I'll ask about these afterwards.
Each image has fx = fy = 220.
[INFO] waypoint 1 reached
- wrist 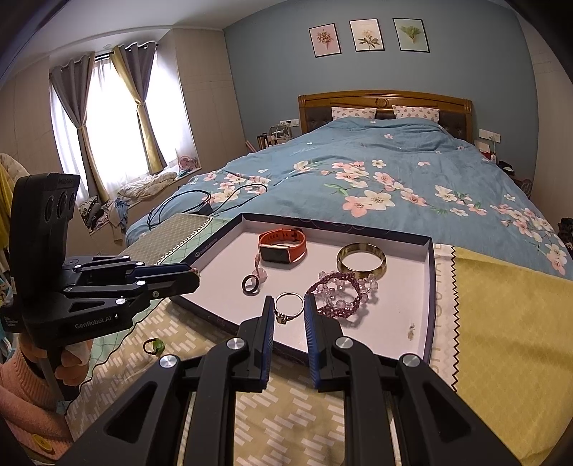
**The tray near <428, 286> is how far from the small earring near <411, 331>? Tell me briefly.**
Looks like 5.5 cm.

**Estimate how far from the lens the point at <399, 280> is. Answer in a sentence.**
I'd say 22.6 cm.

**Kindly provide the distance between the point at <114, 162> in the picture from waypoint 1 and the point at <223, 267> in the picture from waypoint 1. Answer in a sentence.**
It's about 245.1 cm.

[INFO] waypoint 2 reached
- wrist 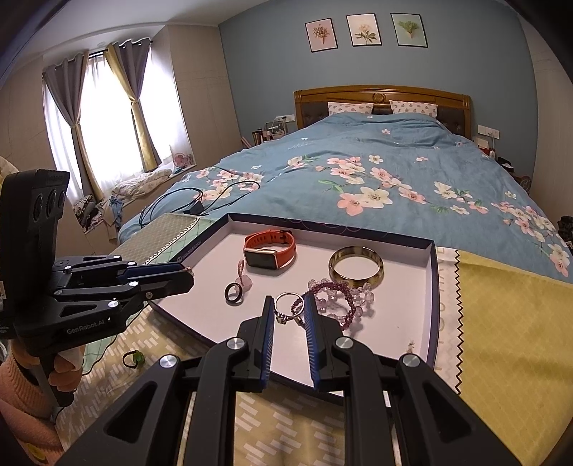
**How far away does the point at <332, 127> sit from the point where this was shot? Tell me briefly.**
Depth: 148.6 cm.

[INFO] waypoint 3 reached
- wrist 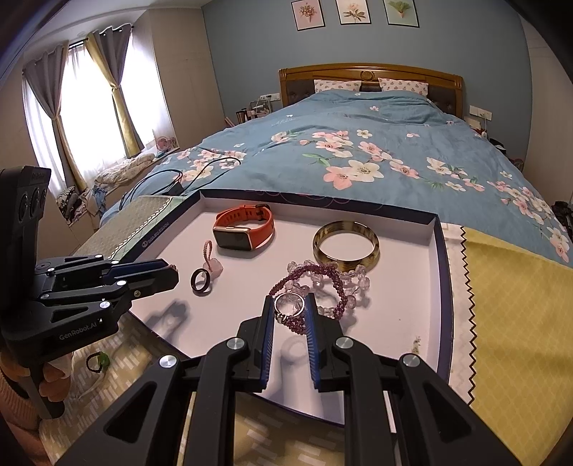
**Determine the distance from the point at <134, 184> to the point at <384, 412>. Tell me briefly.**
approx 231.9 cm

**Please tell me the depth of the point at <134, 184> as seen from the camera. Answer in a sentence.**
The camera is 168.5 cm from the point at <134, 184>.

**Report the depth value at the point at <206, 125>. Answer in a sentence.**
It's about 226.1 cm away.

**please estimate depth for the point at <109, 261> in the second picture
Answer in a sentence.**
It's roughly 15.1 cm from the lens.

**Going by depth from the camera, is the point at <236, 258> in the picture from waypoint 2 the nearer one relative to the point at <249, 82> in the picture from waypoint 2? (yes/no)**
yes

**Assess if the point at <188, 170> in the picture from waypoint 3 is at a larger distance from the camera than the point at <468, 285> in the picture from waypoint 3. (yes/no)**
yes

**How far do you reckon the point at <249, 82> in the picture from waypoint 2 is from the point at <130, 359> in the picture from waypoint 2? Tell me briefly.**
Approximately 293.5 cm.

